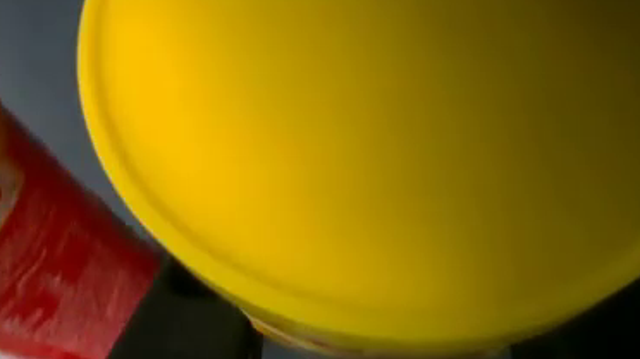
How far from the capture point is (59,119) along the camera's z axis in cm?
33.6

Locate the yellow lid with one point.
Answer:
(410, 81)

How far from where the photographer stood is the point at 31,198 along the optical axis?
135mm

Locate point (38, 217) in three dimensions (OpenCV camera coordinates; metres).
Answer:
(-0.069, 0.009, 0.139)

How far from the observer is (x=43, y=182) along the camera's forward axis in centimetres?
14.0

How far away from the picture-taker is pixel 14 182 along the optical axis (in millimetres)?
128

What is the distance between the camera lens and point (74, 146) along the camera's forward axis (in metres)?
0.33

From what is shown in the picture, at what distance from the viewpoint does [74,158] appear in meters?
0.32

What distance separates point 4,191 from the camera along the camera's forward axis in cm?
12.5

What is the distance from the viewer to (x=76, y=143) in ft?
1.08
